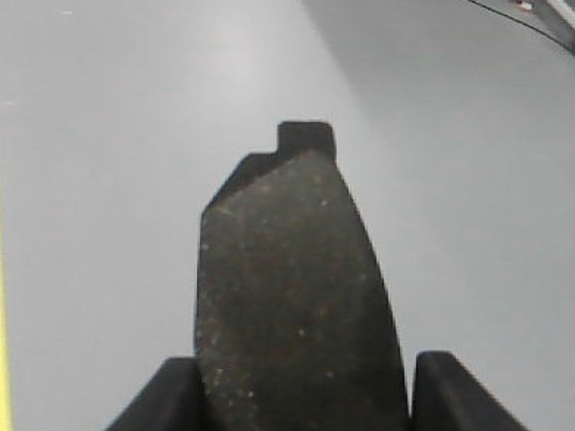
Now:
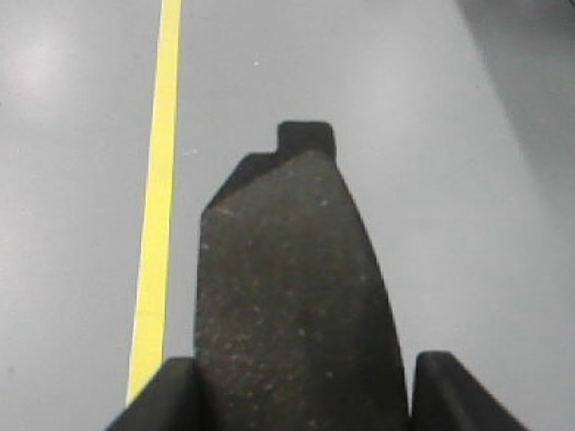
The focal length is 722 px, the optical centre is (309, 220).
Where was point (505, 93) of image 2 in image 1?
[316, 17]
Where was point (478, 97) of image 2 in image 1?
[291, 23]
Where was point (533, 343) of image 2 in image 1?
hidden
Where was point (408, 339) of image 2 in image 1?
hidden
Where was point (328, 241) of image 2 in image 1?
moved
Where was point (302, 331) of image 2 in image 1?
moved
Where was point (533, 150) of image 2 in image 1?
[347, 66]
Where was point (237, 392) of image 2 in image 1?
on the gripper
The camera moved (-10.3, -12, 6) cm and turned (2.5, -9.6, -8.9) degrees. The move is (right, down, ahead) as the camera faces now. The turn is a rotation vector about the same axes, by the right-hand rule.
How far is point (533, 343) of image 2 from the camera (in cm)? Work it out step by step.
Same point in image 1: hidden, so can't triangulate
Estimated depth ≈ 154.4 cm
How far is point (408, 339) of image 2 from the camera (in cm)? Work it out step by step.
Same point in image 1: hidden, so can't triangulate
Estimated depth ≈ 148.0 cm
